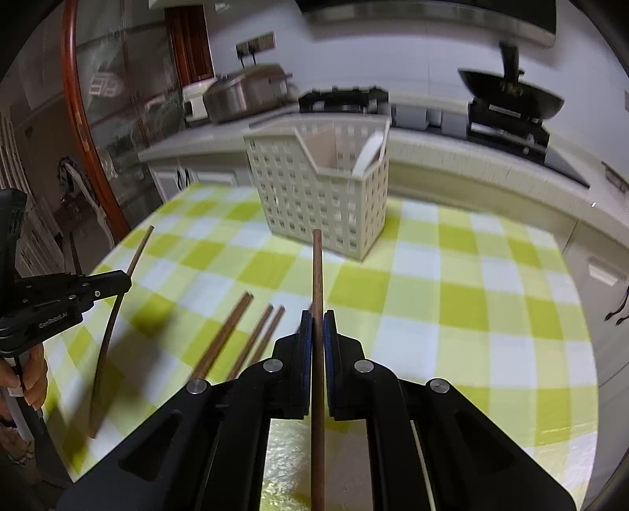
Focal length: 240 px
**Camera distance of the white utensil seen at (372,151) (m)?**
About 0.234 m.

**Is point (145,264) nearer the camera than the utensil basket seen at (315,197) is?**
No.

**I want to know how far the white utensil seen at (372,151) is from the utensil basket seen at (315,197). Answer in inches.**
About 3.1 in.

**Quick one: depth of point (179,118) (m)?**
About 1.214 m.

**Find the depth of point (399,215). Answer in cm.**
About 34.2 cm.

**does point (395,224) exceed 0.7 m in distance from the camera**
No.

